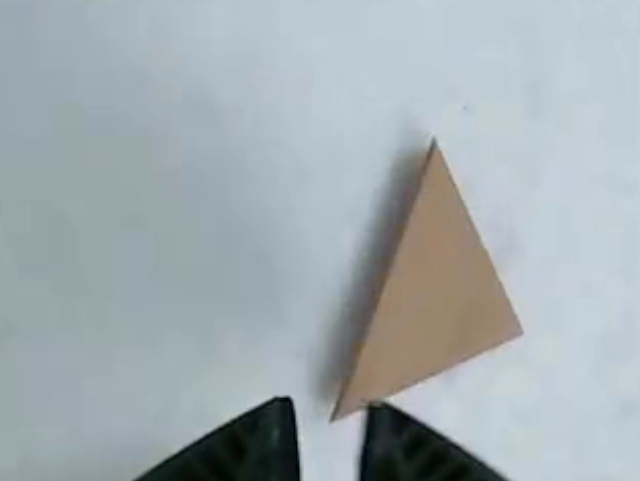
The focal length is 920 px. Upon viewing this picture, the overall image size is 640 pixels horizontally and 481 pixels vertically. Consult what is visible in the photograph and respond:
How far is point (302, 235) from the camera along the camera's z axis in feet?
0.512

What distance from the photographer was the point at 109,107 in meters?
0.160

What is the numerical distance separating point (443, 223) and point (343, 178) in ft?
0.060

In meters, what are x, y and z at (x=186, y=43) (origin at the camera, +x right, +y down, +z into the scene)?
(-0.022, -0.033, 0.158)

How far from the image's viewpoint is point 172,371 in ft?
0.520

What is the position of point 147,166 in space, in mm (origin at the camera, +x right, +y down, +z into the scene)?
(-29, -13, 159)

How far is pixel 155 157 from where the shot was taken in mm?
159

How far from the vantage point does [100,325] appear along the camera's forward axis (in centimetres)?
16.0

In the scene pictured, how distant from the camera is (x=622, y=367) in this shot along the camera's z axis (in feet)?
0.492

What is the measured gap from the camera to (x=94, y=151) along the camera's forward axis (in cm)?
16.0

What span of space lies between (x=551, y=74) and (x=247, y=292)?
62 millimetres

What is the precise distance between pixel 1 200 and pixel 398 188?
0.068m

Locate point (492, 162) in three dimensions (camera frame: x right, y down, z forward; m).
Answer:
(0.029, -0.013, 0.152)

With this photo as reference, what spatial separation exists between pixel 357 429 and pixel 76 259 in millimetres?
56

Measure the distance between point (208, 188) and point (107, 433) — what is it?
46 millimetres

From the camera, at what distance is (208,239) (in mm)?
158

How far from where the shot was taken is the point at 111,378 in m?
0.160
